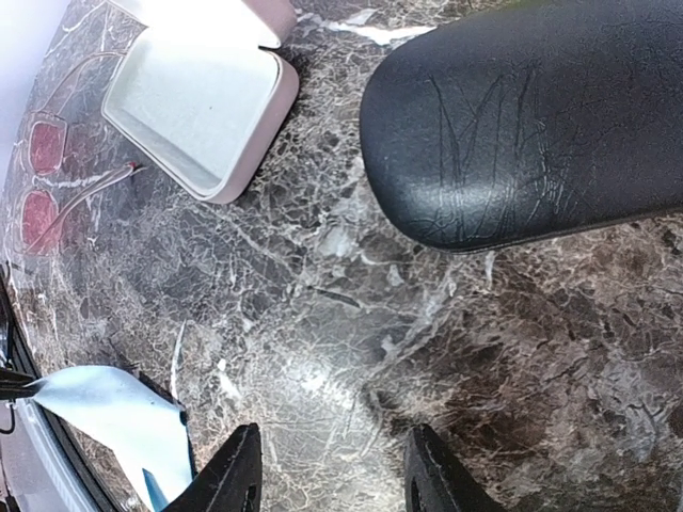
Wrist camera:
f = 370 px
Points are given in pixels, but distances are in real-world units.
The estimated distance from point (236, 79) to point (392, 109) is 4 inches.
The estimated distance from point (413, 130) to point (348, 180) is 2 inches.
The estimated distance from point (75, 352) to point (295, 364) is 9 inches.
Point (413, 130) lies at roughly 3 inches from the camera.
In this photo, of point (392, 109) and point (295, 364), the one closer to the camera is point (392, 109).
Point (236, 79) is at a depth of 6 inches.
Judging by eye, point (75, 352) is 9 inches from the camera.
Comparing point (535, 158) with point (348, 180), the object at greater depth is point (348, 180).
